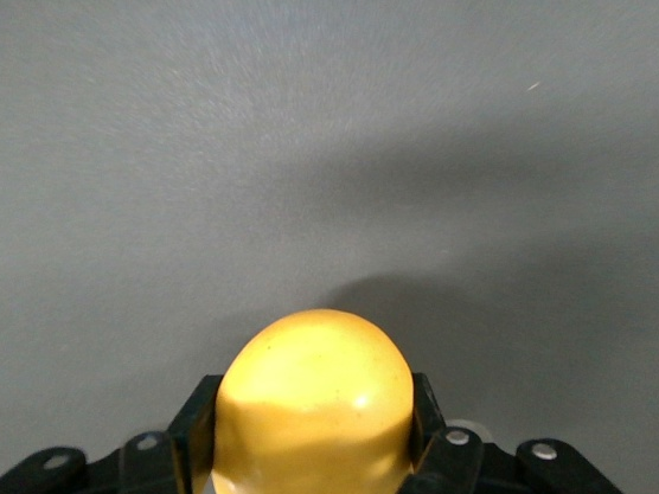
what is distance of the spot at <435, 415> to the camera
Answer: In this image, the depth of the spot at <435, 415> is roughly 12.9 cm.
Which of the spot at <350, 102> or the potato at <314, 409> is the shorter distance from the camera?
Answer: Of the spot at <350, 102> and the potato at <314, 409>, the one in front from the camera's view is the potato at <314, 409>.
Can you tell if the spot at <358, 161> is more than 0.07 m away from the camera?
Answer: Yes.
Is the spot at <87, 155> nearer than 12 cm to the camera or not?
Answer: No.
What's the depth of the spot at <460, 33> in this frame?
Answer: The distance from the camera to the spot at <460, 33> is 16.2 cm.
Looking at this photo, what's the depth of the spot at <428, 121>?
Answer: The distance between the lens and the spot at <428, 121> is 17.1 cm.
